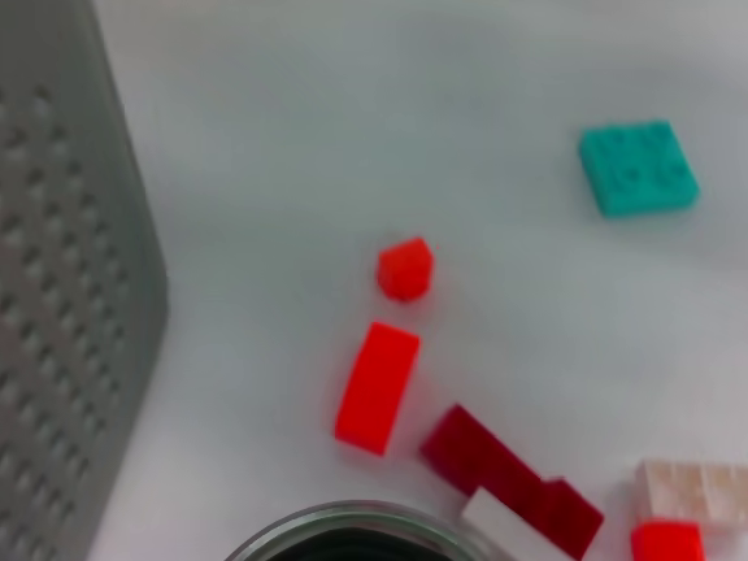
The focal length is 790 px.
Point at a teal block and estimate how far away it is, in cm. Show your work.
Location: (638, 168)
Edge pixels: (633, 123), (645, 213)
Apparent size = sqrt((645 - 633)^2 + (213 - 123)^2) = 91 px
Actual size: about 3.4 cm
Depth = focal length * actual size / apparent size = 790 * 3.4 / 91 = 29.5 cm
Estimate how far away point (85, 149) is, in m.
0.162
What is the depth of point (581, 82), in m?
0.309
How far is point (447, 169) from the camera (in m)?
0.287
